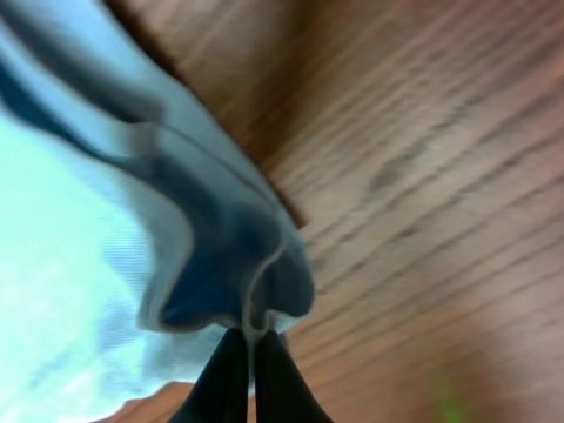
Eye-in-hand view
Please give distance of point 35,32 from point 534,371. Answer in centimeters.
Answer: about 19.0 centimetres
Which object lies further away from the lens, point 35,32 or point 138,249?
Answer: point 138,249
Tell which is farther away: point 474,376 or point 367,21.
Answer: point 474,376
What distance is point 534,371 from the camera at? Answer in centimeters.
Answer: about 14.8 centimetres
Could you figure out which of point 357,356 and point 447,209 is farther away?
Answer: point 357,356
Find the real distance, not the image one, between point 474,376 and point 357,356. Answer in centimeters.
Answer: about 4.6 centimetres
how far point 447,209 from point 138,249
Answer in centimeters.
Answer: about 8.7 centimetres
